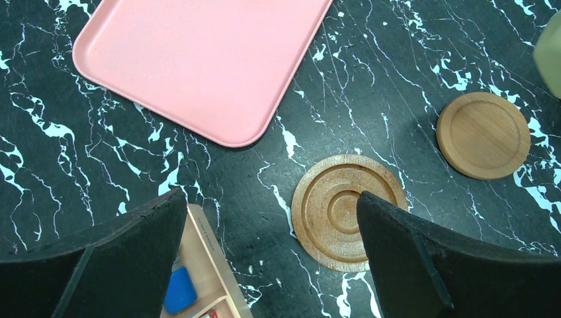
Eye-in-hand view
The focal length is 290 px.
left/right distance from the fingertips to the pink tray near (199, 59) 7.8 cm left
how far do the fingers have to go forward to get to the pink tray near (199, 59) 19.3 cm
